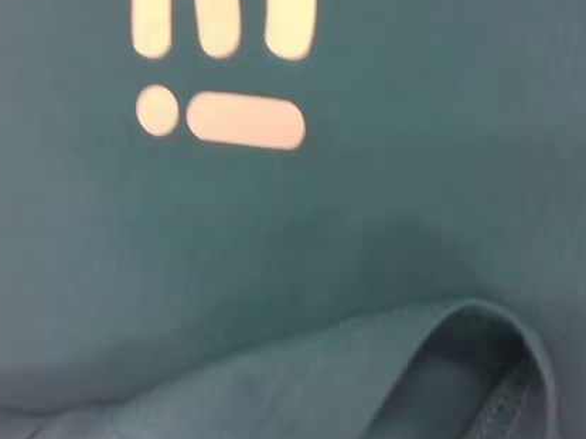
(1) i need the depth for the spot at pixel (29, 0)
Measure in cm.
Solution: 24.3 cm.
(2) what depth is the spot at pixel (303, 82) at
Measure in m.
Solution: 0.212 m.
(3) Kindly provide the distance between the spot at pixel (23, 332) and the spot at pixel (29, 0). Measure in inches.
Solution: 3.9 in.
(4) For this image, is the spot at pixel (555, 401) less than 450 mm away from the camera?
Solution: Yes.
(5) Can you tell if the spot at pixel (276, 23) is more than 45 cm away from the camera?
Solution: No.
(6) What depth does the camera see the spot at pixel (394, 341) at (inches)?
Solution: 7.9 in.
